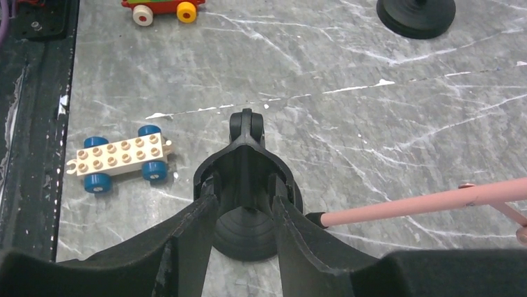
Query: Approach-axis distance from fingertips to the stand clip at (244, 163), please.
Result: about 2.3 cm
